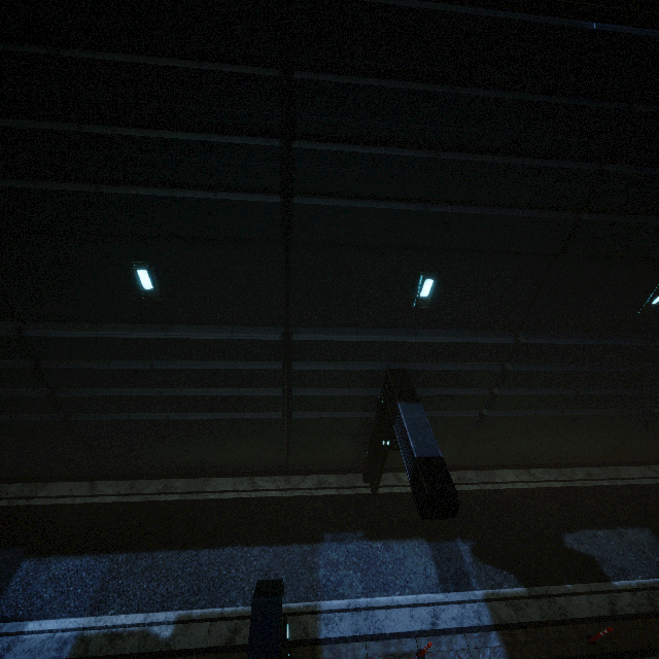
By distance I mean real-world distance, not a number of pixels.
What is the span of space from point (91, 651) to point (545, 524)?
503 inches

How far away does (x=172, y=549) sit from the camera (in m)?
9.25

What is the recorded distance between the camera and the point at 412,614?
27.7 feet

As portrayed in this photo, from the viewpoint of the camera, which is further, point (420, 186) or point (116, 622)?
point (116, 622)

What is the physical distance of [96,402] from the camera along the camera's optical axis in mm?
8648

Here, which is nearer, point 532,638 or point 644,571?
point 532,638

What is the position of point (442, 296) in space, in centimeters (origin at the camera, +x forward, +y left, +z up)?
(784, -268, 80)

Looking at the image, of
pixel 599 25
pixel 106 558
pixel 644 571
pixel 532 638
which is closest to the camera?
pixel 599 25

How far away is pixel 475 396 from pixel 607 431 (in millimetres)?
5964

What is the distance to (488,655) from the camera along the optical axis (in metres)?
7.90

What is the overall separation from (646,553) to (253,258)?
14.4 metres

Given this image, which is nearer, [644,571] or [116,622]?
[116,622]

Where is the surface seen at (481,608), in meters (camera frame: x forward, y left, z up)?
(8.66, -3.99, -7.32)

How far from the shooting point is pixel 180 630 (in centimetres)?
788

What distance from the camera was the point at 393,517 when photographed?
34.2ft

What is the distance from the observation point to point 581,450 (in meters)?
12.1

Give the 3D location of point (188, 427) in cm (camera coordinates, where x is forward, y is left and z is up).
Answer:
(948, 405, -283)

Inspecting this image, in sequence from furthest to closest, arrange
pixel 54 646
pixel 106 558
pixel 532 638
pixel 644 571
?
1. pixel 644 571
2. pixel 106 558
3. pixel 532 638
4. pixel 54 646

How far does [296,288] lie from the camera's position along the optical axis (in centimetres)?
744

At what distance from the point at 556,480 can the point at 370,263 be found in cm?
1112

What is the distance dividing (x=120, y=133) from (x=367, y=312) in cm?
574

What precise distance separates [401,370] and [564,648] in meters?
7.83

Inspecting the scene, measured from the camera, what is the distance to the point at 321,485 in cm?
1111
